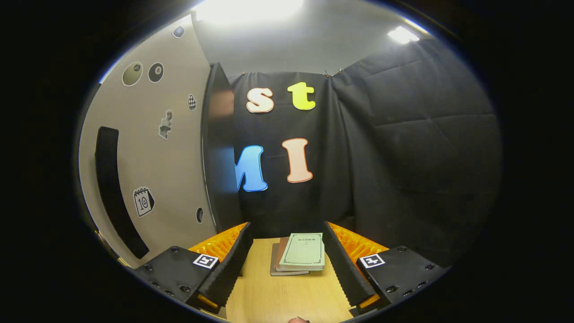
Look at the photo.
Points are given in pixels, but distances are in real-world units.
Can you measure the spot at (314,204) to the spot at (256,70)? A rough figure will do. Tell me briefly.
=> Looks like 122 centimeters.
Which lies at the greater depth: the spot at (196,165) or the spot at (332,114)? Tell me briefly.
=> The farther one is the spot at (332,114).
From where the camera sits, does the spot at (383,177) lie nearer than the spot at (256,70)? Write 1 for yes and 0 for no.
=> 1
